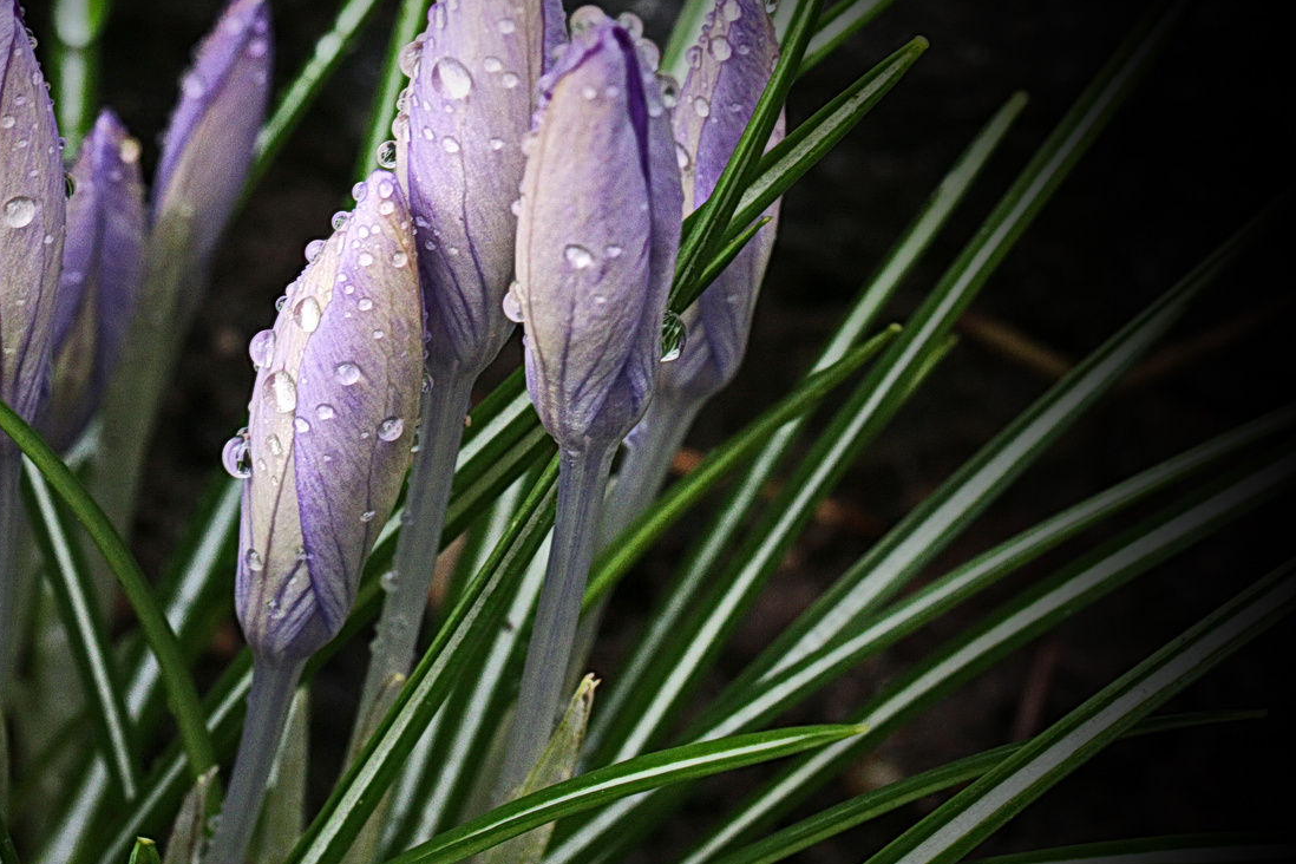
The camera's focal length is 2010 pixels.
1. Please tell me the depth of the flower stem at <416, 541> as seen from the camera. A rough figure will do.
~162 mm
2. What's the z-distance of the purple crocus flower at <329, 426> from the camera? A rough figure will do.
~144 mm
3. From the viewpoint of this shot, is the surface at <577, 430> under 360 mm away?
yes
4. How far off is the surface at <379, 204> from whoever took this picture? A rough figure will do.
~141 mm
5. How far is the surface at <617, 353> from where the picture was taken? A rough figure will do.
~142 mm
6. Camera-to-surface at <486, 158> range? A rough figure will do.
~142 mm
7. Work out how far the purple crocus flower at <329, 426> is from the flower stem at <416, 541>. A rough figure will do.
~21 mm
